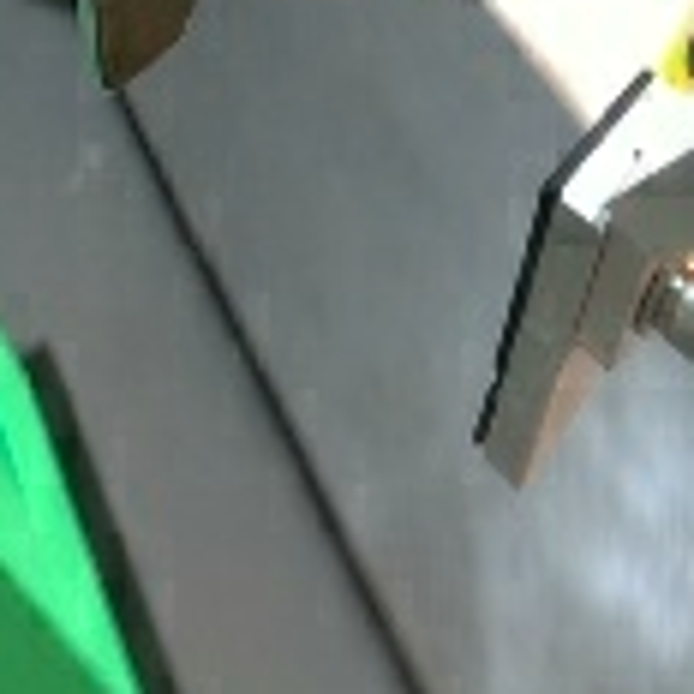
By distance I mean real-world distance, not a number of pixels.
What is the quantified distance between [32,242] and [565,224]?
0.329 metres

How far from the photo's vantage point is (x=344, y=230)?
1.555 ft

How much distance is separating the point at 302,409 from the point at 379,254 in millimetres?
75

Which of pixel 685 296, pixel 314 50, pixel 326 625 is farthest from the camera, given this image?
pixel 314 50

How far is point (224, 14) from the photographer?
0.545 metres

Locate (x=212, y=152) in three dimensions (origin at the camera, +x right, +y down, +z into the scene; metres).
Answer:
(-0.073, -0.078, 0.501)

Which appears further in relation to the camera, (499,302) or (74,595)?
(499,302)

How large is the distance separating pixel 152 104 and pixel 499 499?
0.255 metres

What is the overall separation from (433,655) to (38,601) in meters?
0.234

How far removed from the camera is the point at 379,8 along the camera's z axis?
53.9 cm

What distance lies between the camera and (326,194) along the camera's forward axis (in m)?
0.484

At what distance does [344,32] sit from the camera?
532 mm

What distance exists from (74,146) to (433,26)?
204 mm

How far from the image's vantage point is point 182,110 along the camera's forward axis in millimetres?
515

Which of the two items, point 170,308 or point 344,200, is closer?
point 170,308

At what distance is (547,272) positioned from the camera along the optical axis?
0.361 feet

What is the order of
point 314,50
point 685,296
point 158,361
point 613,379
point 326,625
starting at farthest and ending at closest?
point 314,50
point 613,379
point 158,361
point 326,625
point 685,296

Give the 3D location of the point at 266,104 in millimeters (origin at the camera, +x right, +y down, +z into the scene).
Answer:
(-45, -99, 513)

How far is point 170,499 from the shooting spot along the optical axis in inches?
13.95

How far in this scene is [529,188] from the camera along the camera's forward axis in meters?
0.480

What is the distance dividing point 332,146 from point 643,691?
0.824ft

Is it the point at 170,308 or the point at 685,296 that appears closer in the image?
the point at 685,296

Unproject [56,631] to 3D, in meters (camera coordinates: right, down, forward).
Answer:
(-0.059, 0.043, 0.183)
